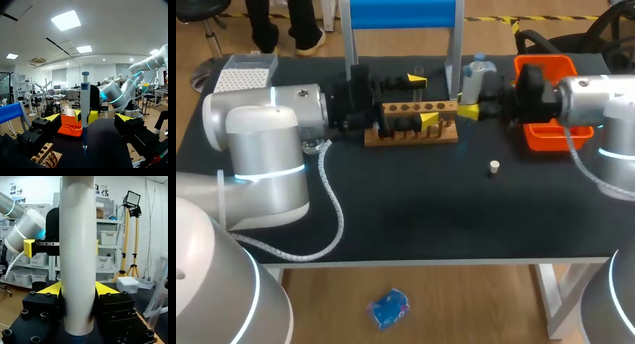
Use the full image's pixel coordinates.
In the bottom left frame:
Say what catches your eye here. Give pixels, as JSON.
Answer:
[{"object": "pipette", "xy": [78, 248]}]

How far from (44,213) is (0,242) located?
939 millimetres

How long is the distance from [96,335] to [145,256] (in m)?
2.564

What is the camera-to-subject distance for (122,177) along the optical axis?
2.202 m

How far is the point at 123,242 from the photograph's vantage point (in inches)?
77.28

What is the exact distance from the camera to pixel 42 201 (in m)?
2.244

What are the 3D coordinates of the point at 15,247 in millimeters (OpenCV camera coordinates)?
(-231, -34, 356)

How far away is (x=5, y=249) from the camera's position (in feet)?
5.321

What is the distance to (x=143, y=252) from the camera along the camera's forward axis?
2482 millimetres

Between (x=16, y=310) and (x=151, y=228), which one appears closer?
(x=16, y=310)

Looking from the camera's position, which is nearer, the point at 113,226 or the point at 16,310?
the point at 16,310

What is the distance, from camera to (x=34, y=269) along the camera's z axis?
2319 mm

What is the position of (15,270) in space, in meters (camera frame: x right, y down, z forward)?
(-1.337, 0.261, 2.082)

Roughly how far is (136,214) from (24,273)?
231.5 centimetres

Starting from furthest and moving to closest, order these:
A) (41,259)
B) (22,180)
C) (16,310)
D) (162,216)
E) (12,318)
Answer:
(162,216) → (22,180) → (41,259) → (16,310) → (12,318)

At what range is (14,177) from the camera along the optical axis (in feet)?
6.921

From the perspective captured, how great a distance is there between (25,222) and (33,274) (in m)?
1.888

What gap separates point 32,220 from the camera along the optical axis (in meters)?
0.365
